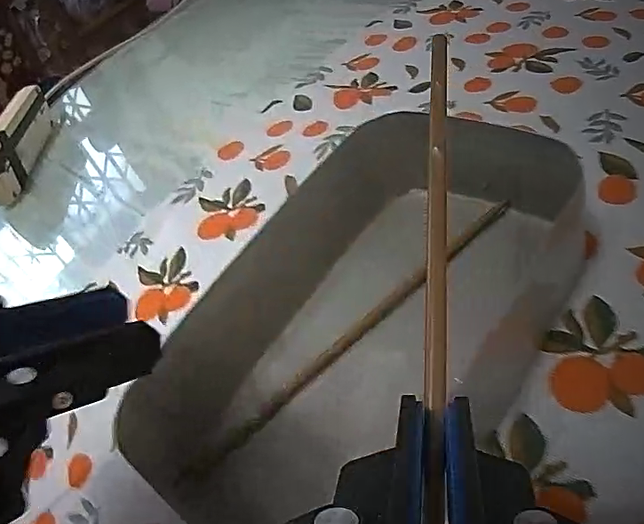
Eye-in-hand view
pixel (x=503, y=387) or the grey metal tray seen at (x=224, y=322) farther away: grey metal tray seen at (x=224, y=322)
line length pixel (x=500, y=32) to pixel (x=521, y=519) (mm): 418
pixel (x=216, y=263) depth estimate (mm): 335
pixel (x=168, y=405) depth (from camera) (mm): 233
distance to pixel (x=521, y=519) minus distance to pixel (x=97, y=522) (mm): -170
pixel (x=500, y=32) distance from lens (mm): 405
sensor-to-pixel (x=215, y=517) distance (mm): 223
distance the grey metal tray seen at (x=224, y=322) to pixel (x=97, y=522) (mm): 129
